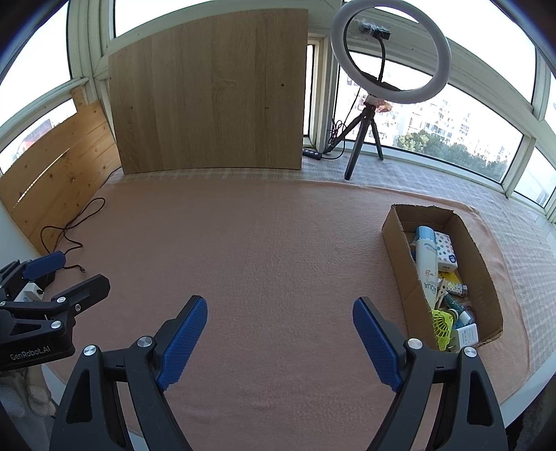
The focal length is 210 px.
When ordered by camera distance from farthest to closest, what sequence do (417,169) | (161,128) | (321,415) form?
(417,169), (161,128), (321,415)

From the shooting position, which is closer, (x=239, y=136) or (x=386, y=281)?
(x=386, y=281)

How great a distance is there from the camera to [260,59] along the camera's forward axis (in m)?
0.34

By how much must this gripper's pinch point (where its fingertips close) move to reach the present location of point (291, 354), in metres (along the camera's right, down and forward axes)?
(0.014, 0.106, 0.111)

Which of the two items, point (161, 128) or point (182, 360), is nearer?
point (182, 360)

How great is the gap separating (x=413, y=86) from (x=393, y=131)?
24.9cm

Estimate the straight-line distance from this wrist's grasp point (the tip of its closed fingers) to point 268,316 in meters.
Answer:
0.16

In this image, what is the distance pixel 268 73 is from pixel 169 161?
34.7 cm

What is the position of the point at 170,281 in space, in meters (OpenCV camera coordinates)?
(-0.171, 0.065, 0.305)

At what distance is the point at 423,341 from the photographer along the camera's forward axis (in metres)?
0.20

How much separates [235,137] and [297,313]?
0.41 meters

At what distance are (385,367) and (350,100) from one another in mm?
621

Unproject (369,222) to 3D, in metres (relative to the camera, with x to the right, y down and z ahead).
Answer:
(0.174, -0.034, 0.386)

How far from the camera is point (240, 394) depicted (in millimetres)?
206

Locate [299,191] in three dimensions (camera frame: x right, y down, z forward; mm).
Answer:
(42, -104, 445)

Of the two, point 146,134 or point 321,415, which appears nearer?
point 321,415

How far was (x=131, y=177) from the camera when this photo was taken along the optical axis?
518mm

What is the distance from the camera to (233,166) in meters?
0.51

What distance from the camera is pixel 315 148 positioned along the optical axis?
22.58 inches

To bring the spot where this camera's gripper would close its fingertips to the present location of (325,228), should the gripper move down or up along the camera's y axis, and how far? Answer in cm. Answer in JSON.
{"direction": "up", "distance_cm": 5.8}

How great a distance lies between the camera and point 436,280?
0.26 m

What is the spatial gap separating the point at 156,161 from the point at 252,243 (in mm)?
409

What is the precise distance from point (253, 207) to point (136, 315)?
29.1cm

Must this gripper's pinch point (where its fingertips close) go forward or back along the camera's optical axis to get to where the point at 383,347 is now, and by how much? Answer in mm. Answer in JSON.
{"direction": "back", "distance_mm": 58}

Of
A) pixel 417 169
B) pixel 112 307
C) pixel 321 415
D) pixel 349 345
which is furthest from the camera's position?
pixel 417 169

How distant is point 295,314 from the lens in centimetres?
27.6

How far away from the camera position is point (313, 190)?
1.470 feet
